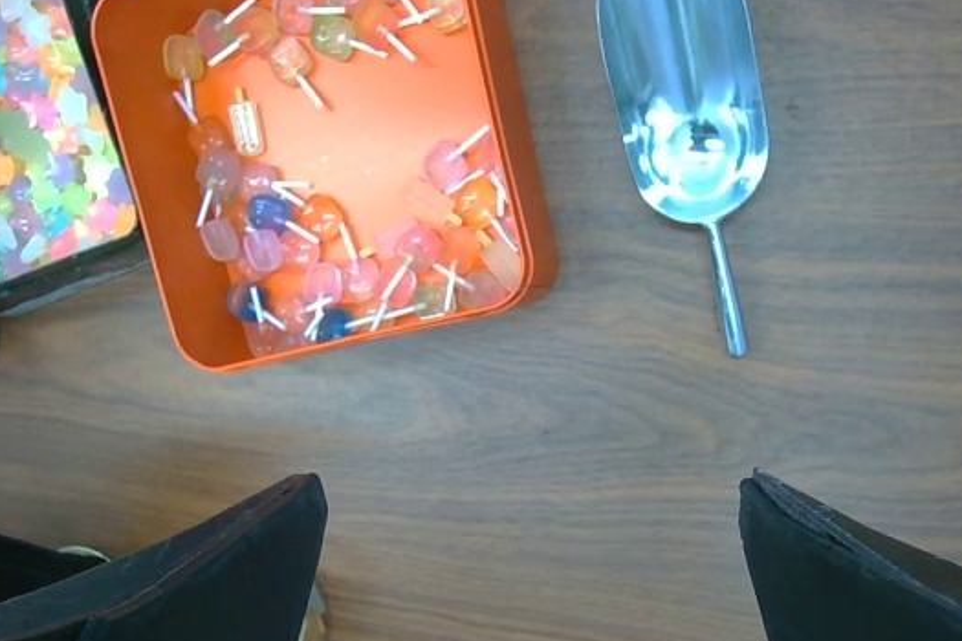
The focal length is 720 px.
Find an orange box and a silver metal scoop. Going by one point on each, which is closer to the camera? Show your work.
Orange box: pixel (360, 152), depth ≈ 37.1 cm
Silver metal scoop: pixel (673, 13), depth ≈ 27.5 cm
Comparison: 27.5 < 37.1
Answer: silver metal scoop
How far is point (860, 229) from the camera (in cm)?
32.6
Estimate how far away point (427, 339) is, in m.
0.384
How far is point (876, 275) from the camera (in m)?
0.327
